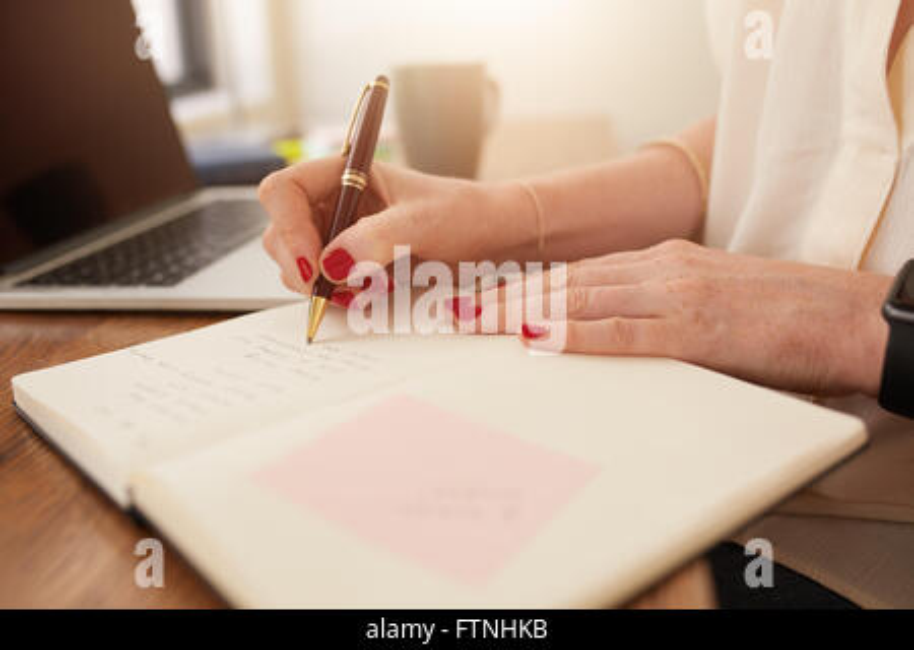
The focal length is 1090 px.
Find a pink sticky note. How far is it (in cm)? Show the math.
Location: (431, 486)
Endpoints: (256, 474), (565, 502)
Size in the image = sqrt((565 - 256)^2 + (502 - 474)^2) = 310 px
Actual size: about 9.7 cm
Distance = focal length * actual size / size in the image = 1090 * 9.7 / 310 = 34.1 cm
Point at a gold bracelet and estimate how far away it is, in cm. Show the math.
Location: (539, 218)
Endpoints: (529, 183), (545, 252)
Size in the image = sqrt((545 - 529)^2 + (252 - 183)^2) = 71 px
Actual size: about 3.8 cm
Distance = focal length * actual size / size in the image = 1090 * 3.8 / 71 = 58.3 cm
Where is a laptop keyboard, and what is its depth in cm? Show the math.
Location: (165, 250)
Endpoints: (21, 285), (263, 218)
Size in the image = sqrt((263 - 21)^2 + (285 - 218)^2) = 251 px
Actual size: about 14.7 cm
Distance = focal length * actual size / size in the image = 1090 * 14.7 / 251 = 63.8 cm
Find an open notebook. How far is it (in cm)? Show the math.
Location: (427, 464)
Endpoints: (25, 415), (860, 445)
Size in the image = sqrt((860 - 25)^2 + (445 - 415)^2) = 836 px
Actual size: about 27.0 cm
Distance = focal length * actual size / size in the image = 1090 * 27.0 / 836 = 35.2 cm
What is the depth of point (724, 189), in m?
0.64
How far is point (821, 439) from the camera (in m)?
0.36
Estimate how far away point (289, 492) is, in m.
0.34
